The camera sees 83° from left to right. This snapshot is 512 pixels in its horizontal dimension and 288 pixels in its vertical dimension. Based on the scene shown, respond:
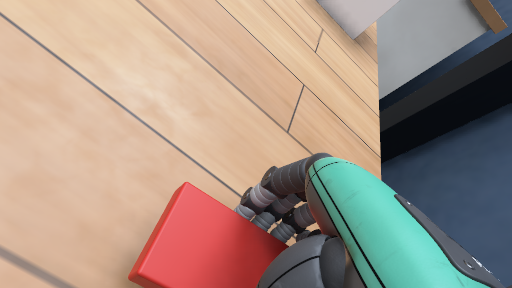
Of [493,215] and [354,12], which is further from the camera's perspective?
[493,215]

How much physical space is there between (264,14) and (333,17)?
1.027ft

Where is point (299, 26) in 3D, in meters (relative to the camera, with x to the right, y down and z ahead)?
(0.088, -0.237, 0.582)

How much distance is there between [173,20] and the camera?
34.6cm

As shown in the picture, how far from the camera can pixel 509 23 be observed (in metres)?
1.608

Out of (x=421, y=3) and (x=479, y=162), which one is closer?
(x=479, y=162)

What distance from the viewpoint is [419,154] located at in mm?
1493

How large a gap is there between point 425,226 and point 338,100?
465mm

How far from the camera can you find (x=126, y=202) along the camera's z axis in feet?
0.700

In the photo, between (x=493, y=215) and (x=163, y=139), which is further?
(x=493, y=215)

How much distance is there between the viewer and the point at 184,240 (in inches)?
6.37

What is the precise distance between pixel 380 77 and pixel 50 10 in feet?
5.610

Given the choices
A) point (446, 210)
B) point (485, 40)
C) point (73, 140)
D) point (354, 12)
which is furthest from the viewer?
point (485, 40)

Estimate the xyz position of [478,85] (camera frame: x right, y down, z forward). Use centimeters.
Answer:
(91.5, -24.1, 118.5)

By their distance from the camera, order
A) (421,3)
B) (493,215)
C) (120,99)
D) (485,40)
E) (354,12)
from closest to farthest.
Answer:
(120,99), (354,12), (493,215), (421,3), (485,40)

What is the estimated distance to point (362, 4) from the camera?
0.704m

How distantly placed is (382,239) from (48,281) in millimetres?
184

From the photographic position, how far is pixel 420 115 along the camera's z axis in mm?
1341

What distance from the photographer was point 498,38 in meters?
1.598

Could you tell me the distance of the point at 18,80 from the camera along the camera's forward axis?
20.7cm

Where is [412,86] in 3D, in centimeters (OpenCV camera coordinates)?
(106.3, -39.0, 195.6)

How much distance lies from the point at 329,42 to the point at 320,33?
2.9 centimetres

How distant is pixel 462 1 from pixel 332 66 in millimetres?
1207
